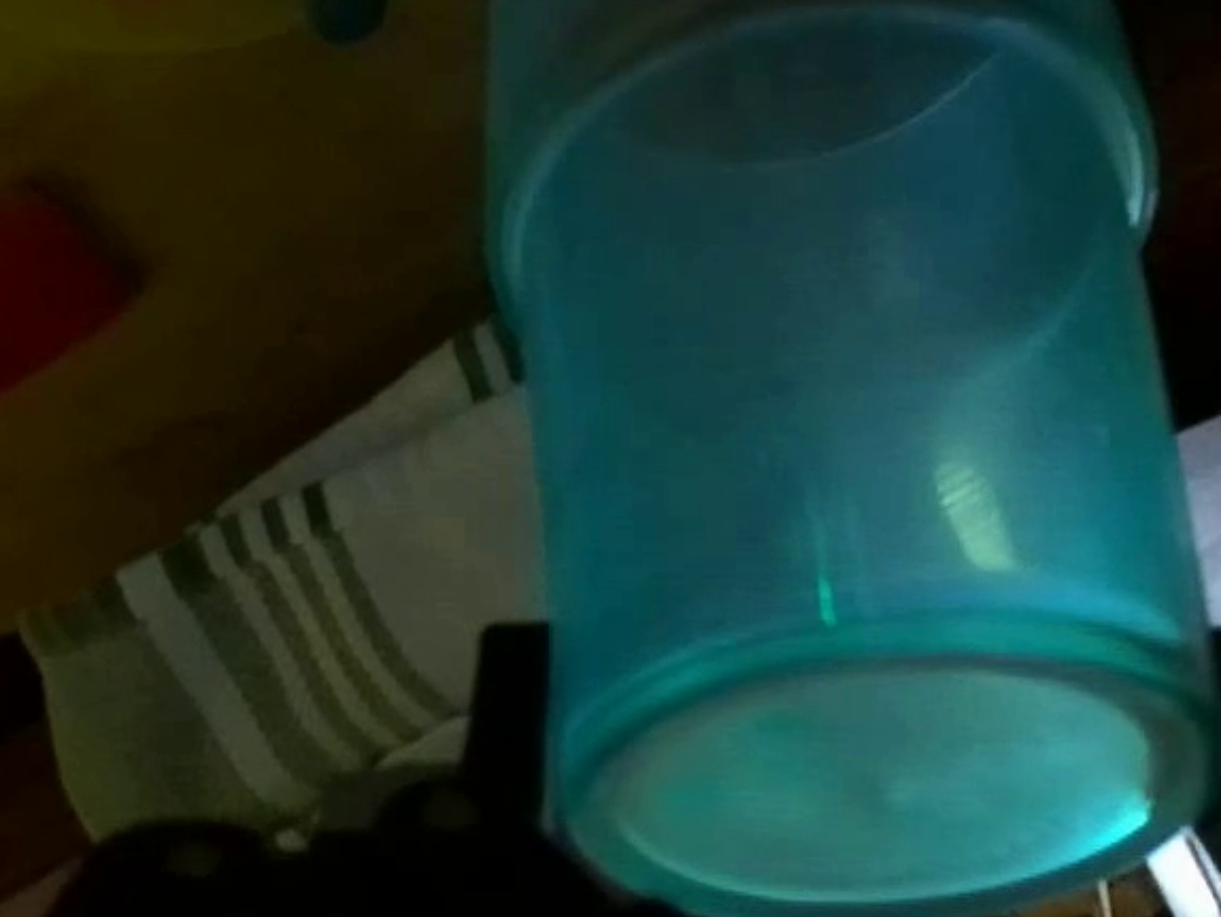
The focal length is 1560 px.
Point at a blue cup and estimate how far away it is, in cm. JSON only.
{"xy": [881, 718], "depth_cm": 13.8}
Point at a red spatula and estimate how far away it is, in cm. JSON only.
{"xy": [3, 292], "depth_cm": 46.6}
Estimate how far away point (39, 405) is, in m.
0.51
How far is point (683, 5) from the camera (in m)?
0.16
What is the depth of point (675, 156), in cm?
15.6
